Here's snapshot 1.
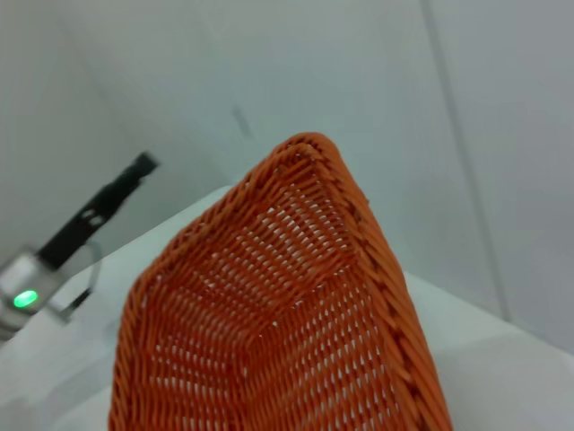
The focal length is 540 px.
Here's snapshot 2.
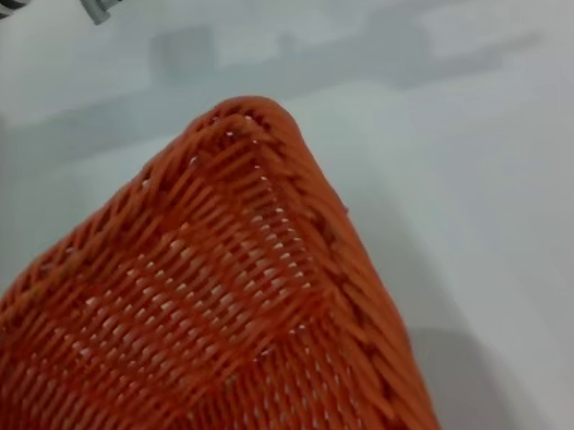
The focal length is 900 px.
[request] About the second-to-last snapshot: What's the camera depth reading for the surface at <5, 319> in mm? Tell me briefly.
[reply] The depth is 603 mm.
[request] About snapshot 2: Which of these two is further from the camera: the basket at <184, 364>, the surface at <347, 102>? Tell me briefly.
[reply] The surface at <347, 102> is more distant.
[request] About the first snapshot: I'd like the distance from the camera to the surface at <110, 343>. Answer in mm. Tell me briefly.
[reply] About 771 mm from the camera.
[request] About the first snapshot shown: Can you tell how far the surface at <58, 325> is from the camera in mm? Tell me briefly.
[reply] 864 mm from the camera.
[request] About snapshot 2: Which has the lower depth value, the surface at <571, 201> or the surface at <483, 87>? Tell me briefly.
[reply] The surface at <571, 201>, it seems.
